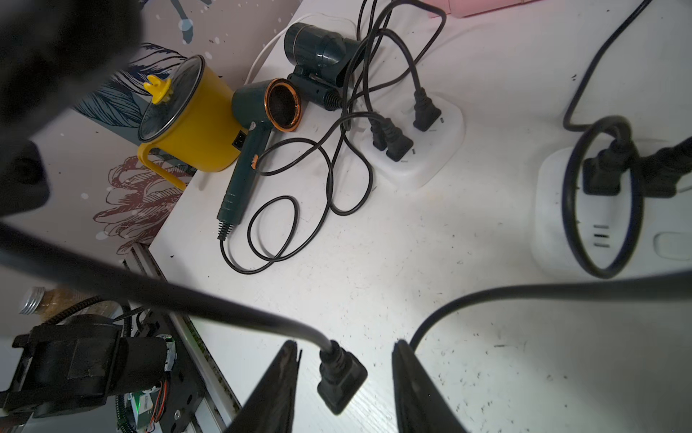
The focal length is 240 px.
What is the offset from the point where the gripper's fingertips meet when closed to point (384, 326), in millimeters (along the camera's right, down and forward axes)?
(40, 53, 145)

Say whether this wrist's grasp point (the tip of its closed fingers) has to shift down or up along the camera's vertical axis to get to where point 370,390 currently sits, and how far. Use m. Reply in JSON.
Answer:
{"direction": "down", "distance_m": 0.102}

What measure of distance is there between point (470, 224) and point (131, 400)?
0.498m

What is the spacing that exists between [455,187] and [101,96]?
0.620 meters

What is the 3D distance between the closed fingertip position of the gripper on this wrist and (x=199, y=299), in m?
0.061

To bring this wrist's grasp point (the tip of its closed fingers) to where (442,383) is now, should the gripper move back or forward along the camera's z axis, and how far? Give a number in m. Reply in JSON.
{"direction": "forward", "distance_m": 0.108}

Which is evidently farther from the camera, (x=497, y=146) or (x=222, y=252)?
(x=222, y=252)

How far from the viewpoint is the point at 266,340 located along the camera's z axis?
300 mm

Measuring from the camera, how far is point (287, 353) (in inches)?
3.34

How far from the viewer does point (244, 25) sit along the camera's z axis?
1.907 feet

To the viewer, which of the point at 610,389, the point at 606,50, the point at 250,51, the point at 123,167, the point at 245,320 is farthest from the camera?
the point at 250,51

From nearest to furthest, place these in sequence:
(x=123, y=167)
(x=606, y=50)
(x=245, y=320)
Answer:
(x=245, y=320)
(x=606, y=50)
(x=123, y=167)

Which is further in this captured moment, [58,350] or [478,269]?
[58,350]

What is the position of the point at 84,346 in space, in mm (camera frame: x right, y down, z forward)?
(-288, 137, 269)

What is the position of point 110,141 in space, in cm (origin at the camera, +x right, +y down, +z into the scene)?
(-45.6, -13.1, 47.4)

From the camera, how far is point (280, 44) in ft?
1.873

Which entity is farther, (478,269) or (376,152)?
(376,152)

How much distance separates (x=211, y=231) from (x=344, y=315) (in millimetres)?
300

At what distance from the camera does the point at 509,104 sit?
259 millimetres

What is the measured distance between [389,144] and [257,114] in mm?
246

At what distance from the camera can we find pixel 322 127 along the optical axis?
0.390 m

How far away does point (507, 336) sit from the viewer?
0.194 m

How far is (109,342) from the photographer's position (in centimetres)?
29.0

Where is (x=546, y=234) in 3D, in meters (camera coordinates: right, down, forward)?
(0.151, 0.014, 0.181)

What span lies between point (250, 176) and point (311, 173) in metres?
0.108

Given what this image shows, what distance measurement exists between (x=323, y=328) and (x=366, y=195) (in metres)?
0.149

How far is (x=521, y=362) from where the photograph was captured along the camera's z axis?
18.4 centimetres
